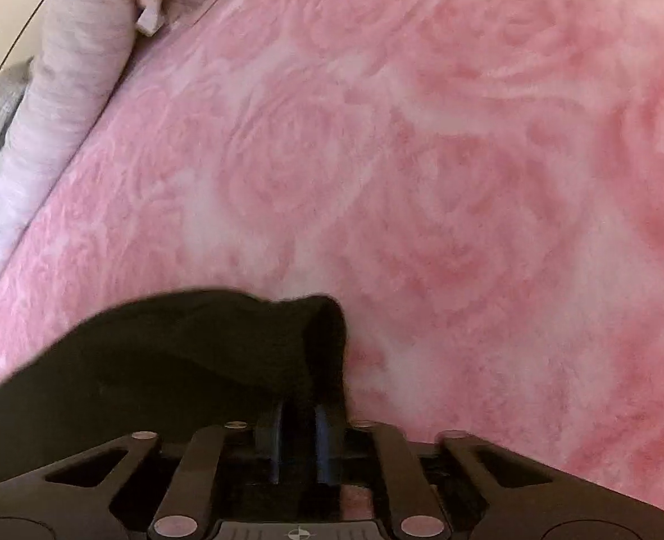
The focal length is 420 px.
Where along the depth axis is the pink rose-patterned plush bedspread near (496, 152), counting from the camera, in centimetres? 14.7 cm
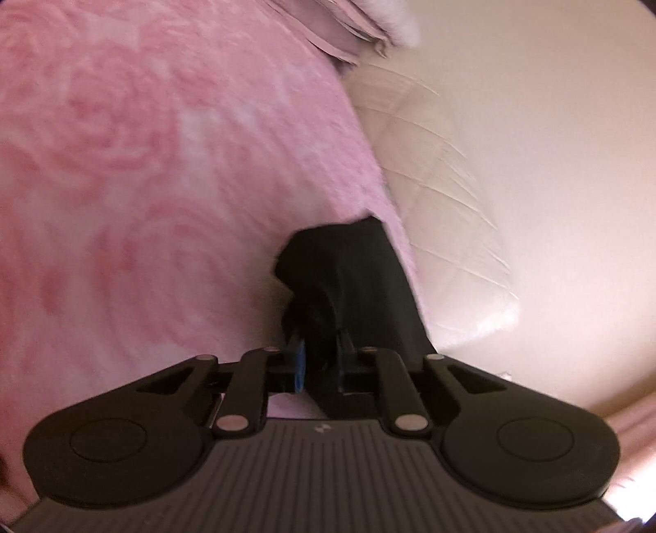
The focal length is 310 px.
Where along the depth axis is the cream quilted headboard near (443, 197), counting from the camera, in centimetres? 69.5 cm
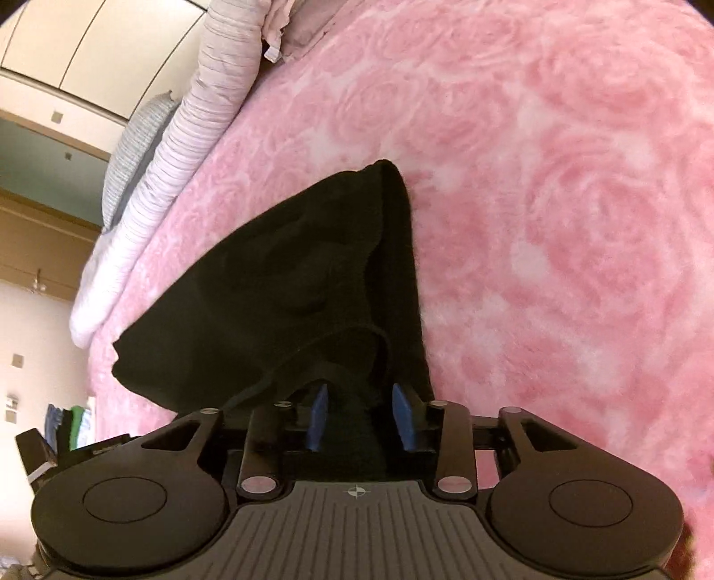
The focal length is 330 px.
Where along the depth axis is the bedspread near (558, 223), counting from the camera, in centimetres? 14.4 cm
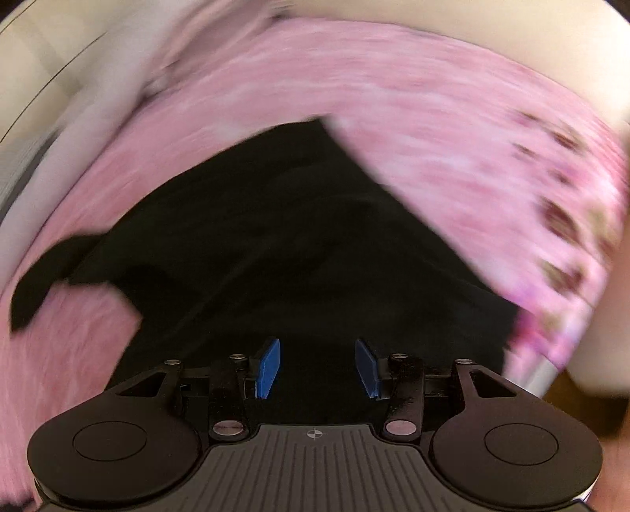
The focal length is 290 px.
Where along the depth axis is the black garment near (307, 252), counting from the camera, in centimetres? 24.1 cm
